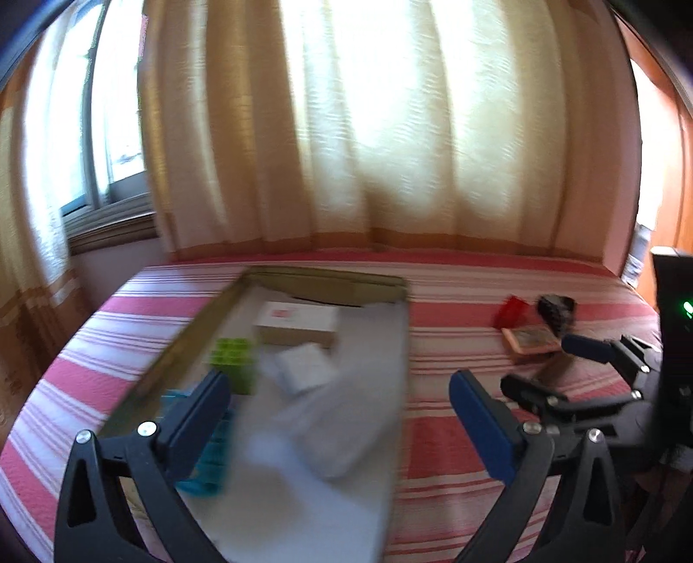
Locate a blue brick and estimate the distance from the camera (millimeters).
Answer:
[208,459], 134 millimeters

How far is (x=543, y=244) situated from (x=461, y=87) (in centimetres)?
37.2

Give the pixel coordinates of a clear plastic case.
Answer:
(341, 425)

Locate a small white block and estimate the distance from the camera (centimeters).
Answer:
(302,368), 20.7 centimeters

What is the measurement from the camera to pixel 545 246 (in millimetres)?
452

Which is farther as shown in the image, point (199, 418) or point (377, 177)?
point (377, 177)

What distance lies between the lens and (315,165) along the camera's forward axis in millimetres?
375

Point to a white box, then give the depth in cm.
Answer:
(299,323), 25.0 cm

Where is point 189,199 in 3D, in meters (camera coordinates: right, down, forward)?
(-0.272, -0.176, 0.402)

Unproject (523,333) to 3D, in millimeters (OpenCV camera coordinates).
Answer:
(206, 42, 242)

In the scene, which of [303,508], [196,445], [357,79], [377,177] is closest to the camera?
[196,445]

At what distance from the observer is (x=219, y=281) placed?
39.7cm

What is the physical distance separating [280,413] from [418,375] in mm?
128

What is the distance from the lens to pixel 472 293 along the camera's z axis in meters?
0.350

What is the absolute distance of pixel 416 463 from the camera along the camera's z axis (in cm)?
15.6

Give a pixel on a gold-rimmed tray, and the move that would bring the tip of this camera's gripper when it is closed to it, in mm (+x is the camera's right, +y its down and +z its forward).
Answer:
[328, 284], offset (-12, -49, 180)

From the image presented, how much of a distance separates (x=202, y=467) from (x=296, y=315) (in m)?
0.169

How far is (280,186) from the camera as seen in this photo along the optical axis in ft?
1.305

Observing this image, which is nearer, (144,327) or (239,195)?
(144,327)

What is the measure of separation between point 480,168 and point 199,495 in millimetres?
565

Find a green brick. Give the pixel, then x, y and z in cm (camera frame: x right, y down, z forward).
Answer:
(234, 364), at (-8.0, 5.2, 18.7)

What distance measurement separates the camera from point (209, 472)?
129 mm

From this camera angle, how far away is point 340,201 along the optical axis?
41.2 centimetres
